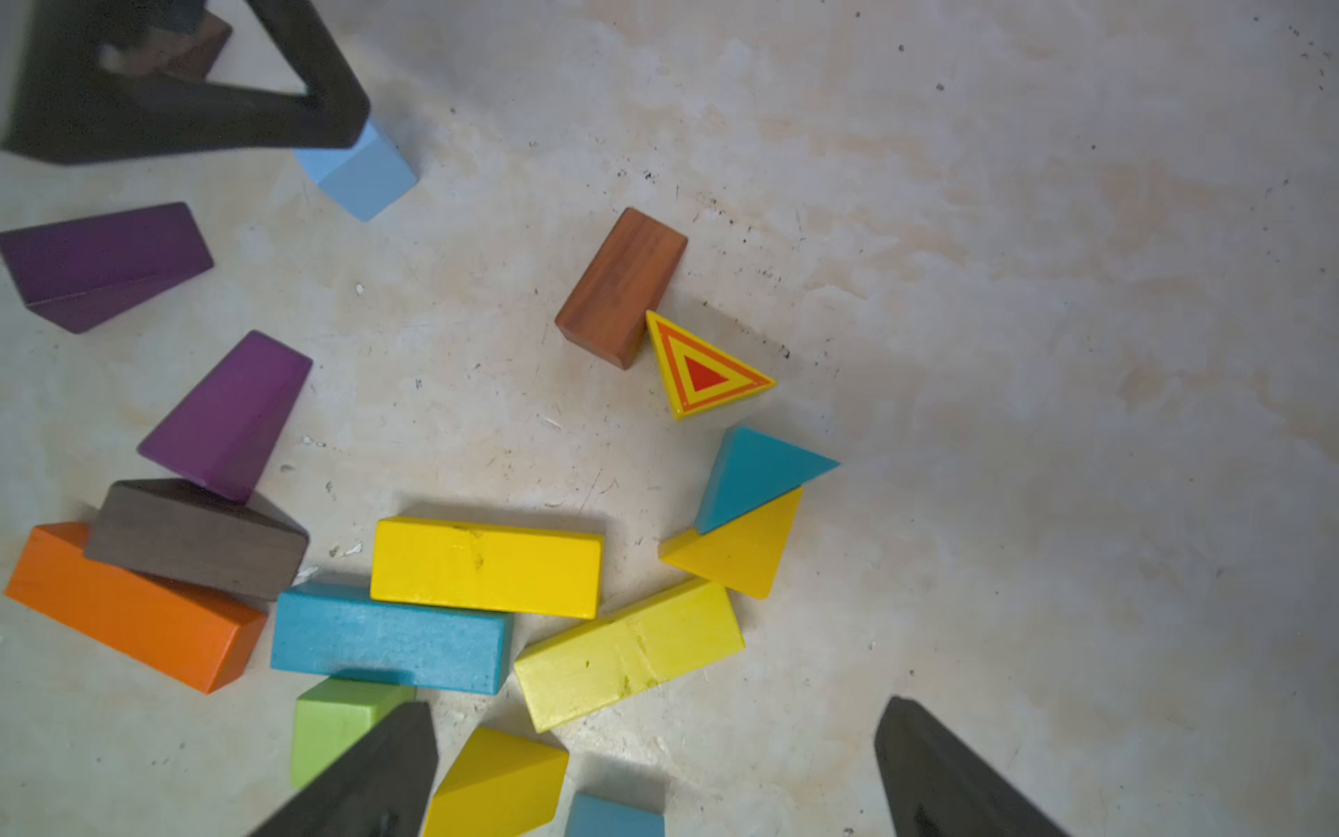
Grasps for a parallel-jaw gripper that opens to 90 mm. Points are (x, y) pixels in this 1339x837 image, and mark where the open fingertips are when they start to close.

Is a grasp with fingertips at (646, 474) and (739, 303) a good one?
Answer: Yes

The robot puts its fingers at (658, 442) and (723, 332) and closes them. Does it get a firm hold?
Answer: Yes

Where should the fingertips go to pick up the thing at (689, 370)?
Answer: [[662, 445], [718, 330]]

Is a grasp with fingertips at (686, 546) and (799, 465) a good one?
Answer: No

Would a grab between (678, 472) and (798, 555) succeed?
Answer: Yes

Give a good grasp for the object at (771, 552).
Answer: [[683, 468], [802, 542]]

